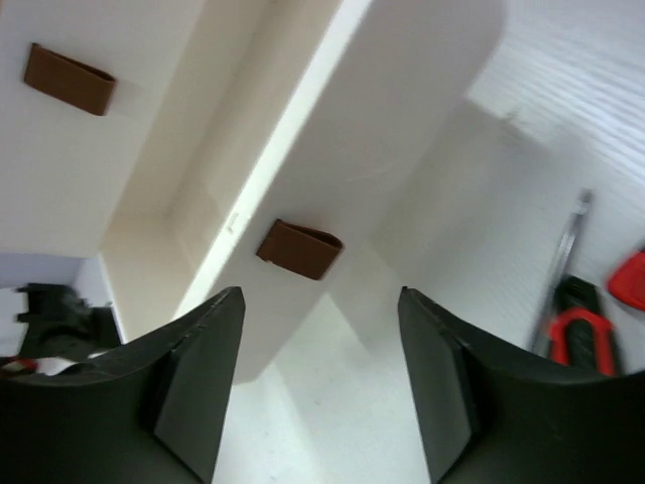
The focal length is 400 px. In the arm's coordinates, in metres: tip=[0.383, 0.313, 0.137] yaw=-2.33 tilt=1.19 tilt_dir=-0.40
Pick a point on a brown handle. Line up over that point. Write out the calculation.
Brown handle: pixel (305, 251)
Spot straight below the gripper: (462, 305)
Offset right in the picture ≈ -0.018 m
Offset up in the picture ≈ 0.020 m
Picture right, in the arm's axes = (cos(yaw), sin(yaw)) = (cos(-2.33), sin(-2.33)) = (-0.688, -0.725)
Picture up, in the arm's axes = (-sin(yaw), cos(yaw)) = (0.725, -0.688)
Move = offset right · picture right + offset up · picture up = -0.018 · (-0.688, -0.725) + 0.020 · (0.725, -0.688) = (0.027, -0.001) m
New position = tip + move = (0.383, 0.313) + (0.027, -0.001) = (0.410, 0.312) m
Distance to move = √(0.027² + (-0.001)²) = 0.027 m
Already lined up (within 0.02 m)? 0.027 ≥ 0.02, so no
